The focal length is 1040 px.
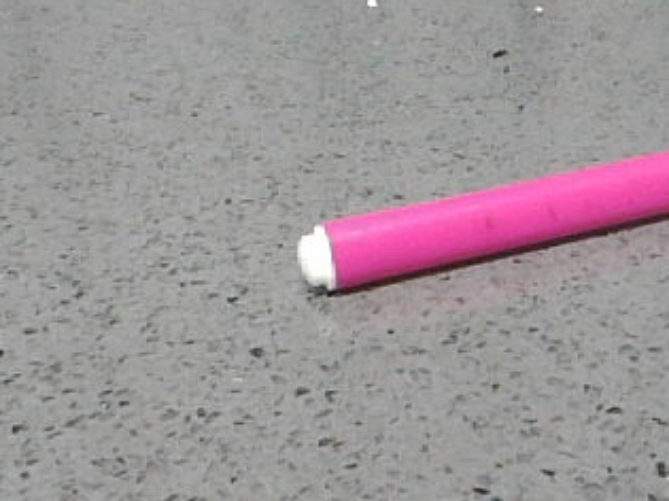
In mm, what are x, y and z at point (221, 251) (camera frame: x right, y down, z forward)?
(-28, 0, 268)

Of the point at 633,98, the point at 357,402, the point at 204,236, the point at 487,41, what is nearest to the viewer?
the point at 357,402

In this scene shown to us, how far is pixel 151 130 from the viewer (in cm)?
33.5

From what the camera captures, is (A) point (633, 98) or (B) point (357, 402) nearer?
(B) point (357, 402)

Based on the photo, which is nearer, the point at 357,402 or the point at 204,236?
the point at 357,402

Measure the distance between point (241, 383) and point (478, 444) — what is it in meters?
0.054

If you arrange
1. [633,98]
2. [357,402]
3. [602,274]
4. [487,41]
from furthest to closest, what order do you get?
[487,41], [633,98], [602,274], [357,402]

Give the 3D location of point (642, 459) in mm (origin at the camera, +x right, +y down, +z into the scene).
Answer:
(56, 38, 186)

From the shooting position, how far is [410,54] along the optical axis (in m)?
0.370

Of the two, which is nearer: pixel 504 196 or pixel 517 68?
pixel 504 196

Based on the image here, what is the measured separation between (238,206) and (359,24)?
0.140 metres

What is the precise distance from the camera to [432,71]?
0.355 meters

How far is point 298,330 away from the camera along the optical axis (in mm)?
235

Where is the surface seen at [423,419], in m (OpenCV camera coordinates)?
(0.017, 0.033, 0.204)

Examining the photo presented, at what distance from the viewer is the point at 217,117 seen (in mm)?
340

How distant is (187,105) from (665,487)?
220 millimetres

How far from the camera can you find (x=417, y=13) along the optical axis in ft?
1.331

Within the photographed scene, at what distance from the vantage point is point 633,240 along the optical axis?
0.826ft

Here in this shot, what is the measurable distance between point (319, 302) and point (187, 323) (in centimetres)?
3.0

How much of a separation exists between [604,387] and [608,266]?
46 mm

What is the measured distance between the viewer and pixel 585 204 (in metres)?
0.246

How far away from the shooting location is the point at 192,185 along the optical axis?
302mm

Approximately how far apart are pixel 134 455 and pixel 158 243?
3.20 inches
